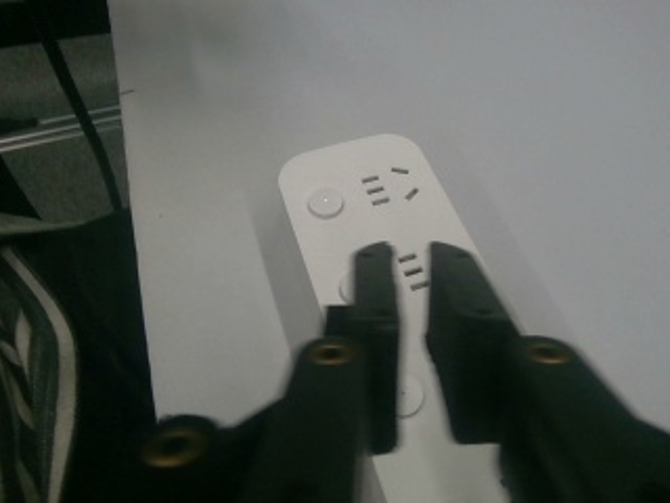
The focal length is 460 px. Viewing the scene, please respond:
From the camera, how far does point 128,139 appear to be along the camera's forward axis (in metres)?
0.26

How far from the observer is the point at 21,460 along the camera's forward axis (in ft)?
0.74

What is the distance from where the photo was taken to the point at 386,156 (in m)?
0.21

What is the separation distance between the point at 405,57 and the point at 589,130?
0.12 meters

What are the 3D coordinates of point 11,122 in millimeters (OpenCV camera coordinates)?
(-820, -327, 1193)

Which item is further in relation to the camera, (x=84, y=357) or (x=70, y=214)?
(x=70, y=214)

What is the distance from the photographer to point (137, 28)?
12.42 inches

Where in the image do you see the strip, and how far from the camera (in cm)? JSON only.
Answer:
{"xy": [367, 193], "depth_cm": 19.9}

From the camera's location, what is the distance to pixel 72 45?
133.5 centimetres

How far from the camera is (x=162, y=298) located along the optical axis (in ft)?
0.69

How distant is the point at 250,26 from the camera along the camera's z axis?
0.32m

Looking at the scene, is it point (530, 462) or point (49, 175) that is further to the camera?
point (49, 175)

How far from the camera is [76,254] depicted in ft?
1.08

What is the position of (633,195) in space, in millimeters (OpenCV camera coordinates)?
(161, -30, 235)

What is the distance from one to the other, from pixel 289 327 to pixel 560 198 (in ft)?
0.51

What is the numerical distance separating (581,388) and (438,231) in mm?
131

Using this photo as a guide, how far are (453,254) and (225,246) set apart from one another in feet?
0.48

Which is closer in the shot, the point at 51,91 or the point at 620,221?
the point at 620,221
